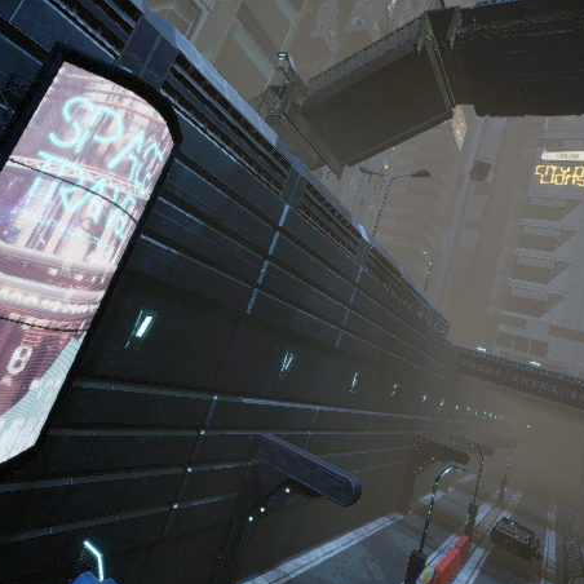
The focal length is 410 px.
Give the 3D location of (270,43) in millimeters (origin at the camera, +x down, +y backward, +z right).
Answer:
(-20940, -32924, -1764)

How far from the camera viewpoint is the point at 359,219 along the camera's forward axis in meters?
46.2

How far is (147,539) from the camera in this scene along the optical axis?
11305 millimetres

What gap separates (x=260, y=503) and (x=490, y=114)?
58.3ft

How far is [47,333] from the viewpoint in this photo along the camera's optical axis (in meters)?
8.37

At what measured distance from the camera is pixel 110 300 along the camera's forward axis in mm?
8844

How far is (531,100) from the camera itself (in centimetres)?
1535

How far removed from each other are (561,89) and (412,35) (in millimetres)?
6207

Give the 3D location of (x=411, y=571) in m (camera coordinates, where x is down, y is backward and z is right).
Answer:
(9.55, -15.10, 4.21)

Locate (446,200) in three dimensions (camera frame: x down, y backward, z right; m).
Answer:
(-16.88, -72.39, 28.54)

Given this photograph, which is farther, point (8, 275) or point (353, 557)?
point (353, 557)

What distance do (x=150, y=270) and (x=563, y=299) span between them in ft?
246

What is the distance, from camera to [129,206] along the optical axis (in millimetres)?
8758

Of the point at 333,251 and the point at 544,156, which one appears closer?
the point at 333,251

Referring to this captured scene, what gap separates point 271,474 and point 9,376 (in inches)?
319

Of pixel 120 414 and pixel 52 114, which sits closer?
pixel 52 114

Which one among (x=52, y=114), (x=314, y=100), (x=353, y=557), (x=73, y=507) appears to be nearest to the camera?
(x=52, y=114)

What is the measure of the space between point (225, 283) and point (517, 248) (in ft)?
245

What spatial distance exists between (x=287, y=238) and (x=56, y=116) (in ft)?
24.4

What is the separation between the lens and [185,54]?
9.48 meters

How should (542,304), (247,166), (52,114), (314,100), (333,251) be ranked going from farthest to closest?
(542,304) > (314,100) > (333,251) > (247,166) > (52,114)

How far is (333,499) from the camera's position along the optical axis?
12.2m

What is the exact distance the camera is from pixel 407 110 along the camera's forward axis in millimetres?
18019
